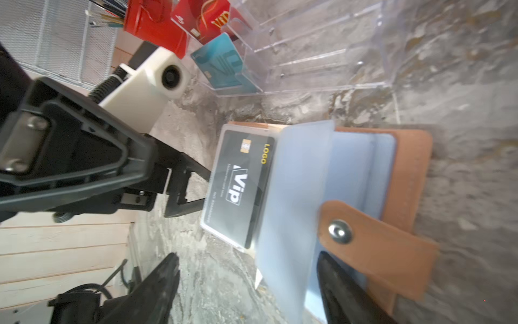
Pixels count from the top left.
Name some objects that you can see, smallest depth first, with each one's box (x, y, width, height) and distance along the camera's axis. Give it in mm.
1. clear plastic organizer: [204, 0, 211, 97], 163 mm
2. blue vip card: [191, 33, 67, 60], 181 mm

